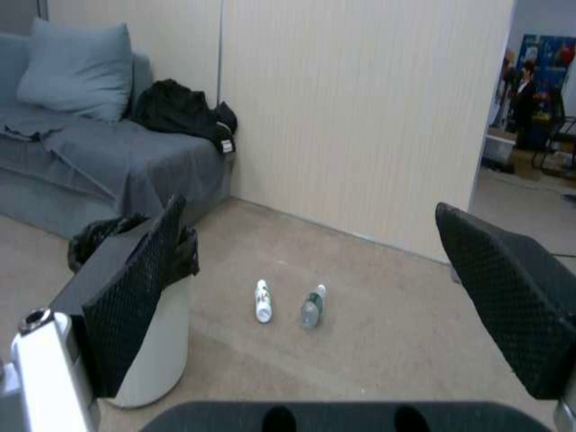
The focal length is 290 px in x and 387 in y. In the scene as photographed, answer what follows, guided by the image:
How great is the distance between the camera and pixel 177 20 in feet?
5.417

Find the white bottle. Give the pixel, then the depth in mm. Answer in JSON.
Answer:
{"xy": [261, 301], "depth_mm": 916}

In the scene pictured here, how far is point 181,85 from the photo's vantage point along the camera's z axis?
5.647 feet

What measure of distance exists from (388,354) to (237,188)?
114.9 cm

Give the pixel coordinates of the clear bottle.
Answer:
(312, 306)

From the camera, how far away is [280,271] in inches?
46.07

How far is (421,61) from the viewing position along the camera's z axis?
4.248 feet

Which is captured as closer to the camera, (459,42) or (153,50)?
(459,42)

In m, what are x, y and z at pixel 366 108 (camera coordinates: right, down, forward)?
(0.373, -0.400, 1.411)

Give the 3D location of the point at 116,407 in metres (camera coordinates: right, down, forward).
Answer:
(-0.376, 0.308, 0.636)

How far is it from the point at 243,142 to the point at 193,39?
0.518 meters

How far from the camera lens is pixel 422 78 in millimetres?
1305

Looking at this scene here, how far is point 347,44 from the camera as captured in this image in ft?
4.560

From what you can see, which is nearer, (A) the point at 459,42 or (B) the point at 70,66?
(A) the point at 459,42

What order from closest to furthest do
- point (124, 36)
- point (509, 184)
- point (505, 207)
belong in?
point (124, 36) < point (505, 207) < point (509, 184)

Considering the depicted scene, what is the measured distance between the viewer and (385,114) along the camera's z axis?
1387 millimetres

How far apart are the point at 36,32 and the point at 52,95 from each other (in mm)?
384

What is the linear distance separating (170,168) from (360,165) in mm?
883

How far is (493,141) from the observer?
3.565 meters
